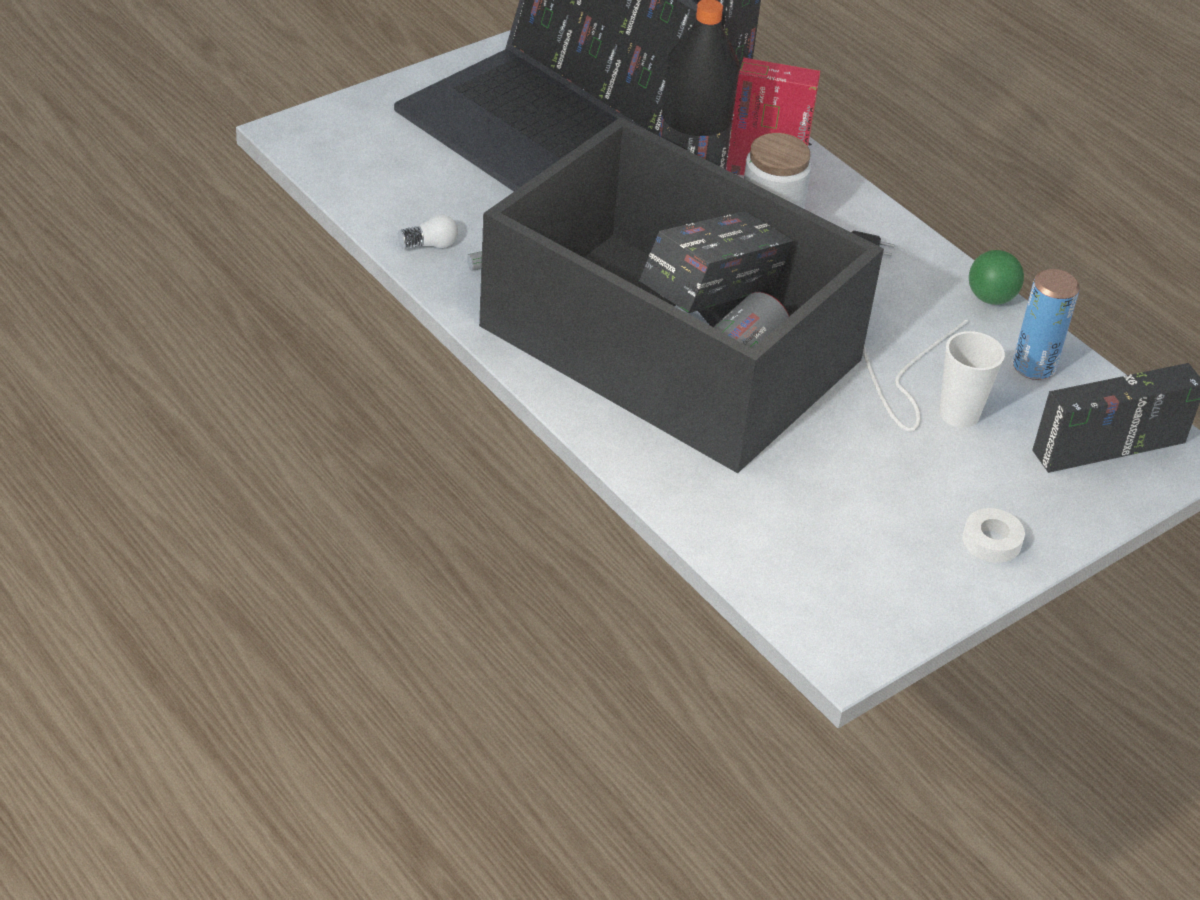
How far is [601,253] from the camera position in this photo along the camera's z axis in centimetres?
264.4

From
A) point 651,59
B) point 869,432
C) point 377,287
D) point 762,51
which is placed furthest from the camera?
point 762,51

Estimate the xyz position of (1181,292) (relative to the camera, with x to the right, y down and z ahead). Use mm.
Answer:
(1077, -292, 3910)

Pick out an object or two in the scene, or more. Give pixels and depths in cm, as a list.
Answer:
- can (1045,324): 246.6 cm
- ball (996,277): 258.0 cm

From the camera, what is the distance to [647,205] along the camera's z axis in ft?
8.543

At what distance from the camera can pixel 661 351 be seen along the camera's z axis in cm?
234.9

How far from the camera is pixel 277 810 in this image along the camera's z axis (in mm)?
2932

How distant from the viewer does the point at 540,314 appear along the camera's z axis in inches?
96.36

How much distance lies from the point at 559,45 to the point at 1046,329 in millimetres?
820

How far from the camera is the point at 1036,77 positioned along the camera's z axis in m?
4.401

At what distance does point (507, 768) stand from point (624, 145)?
948 mm

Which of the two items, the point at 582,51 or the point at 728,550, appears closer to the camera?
the point at 728,550

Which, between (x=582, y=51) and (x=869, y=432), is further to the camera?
(x=582, y=51)

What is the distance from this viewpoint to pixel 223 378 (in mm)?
3564

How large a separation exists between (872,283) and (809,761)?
89.2 centimetres

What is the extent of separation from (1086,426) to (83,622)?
155.8 centimetres

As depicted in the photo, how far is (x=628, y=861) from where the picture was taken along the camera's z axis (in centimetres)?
291.0

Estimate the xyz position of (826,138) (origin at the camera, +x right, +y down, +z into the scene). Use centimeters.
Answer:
(44.9, -61.8, 419.1)
